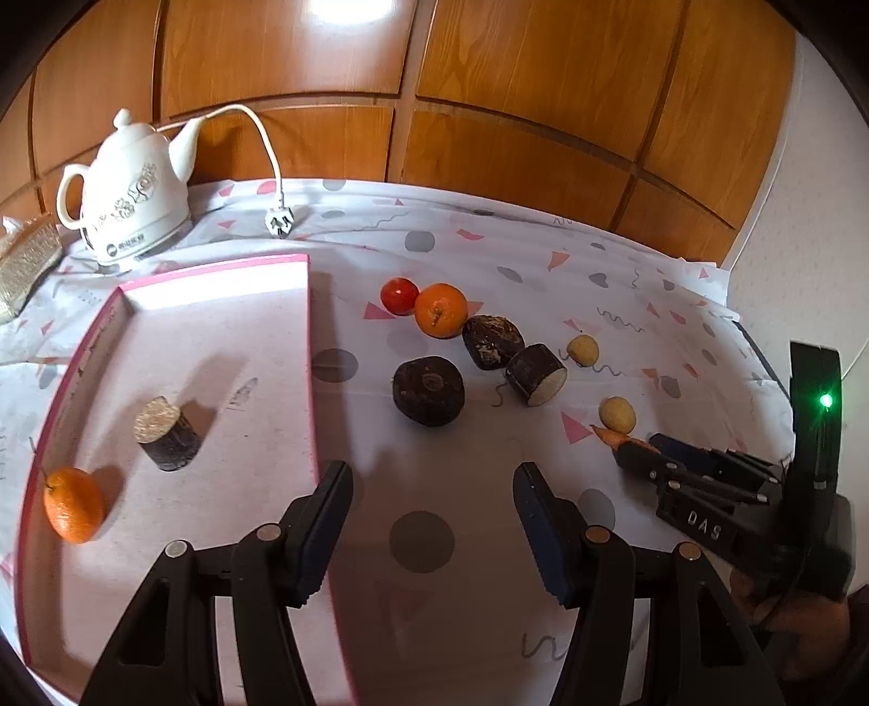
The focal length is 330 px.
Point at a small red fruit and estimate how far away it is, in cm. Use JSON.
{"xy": [400, 292], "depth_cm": 24.4}
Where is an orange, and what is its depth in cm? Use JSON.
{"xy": [441, 307], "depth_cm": 23.0}
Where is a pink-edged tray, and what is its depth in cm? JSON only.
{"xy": [215, 339], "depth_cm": 20.2}
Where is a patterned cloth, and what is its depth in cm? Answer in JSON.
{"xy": [445, 609], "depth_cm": 12.5}
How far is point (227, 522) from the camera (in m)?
0.127
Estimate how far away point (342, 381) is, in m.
0.202
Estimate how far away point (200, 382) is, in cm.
17.7
